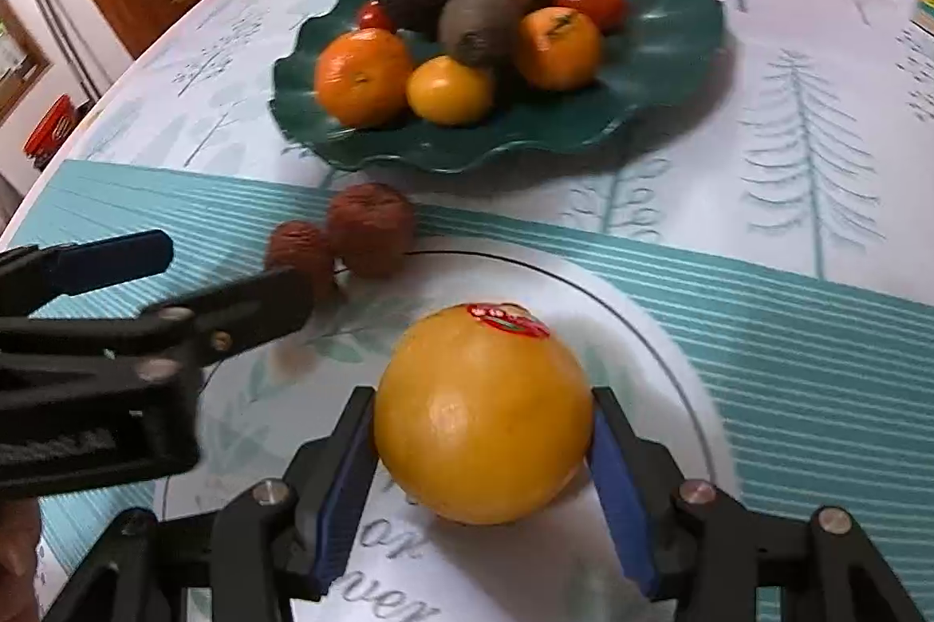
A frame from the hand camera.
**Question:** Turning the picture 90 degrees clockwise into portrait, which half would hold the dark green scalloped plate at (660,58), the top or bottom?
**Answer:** bottom

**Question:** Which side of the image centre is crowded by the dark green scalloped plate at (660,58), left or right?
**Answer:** right

